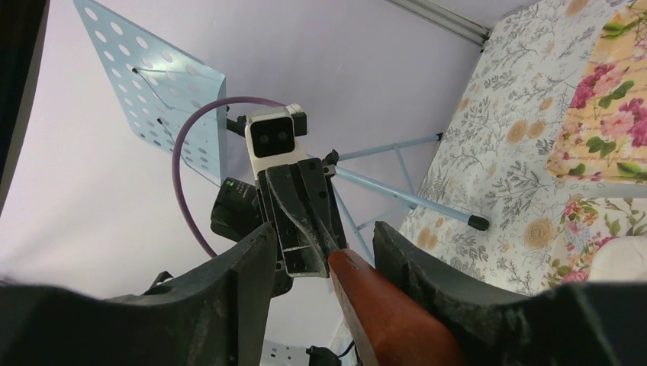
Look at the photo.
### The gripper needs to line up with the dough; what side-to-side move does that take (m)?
Maybe 0.246 m to the right.

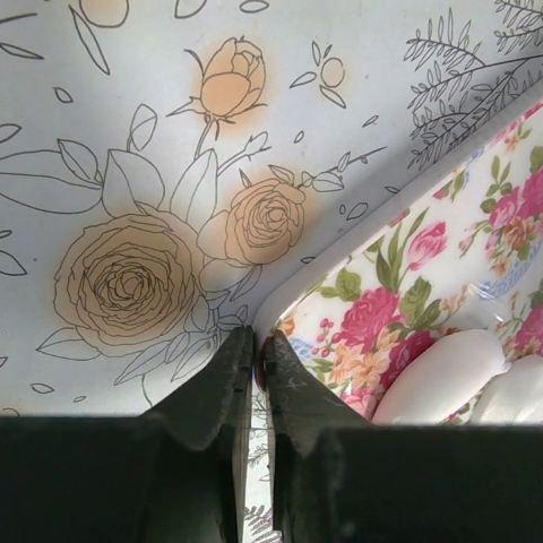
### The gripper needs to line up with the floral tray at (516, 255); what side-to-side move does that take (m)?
Maybe 0.110 m to the right.

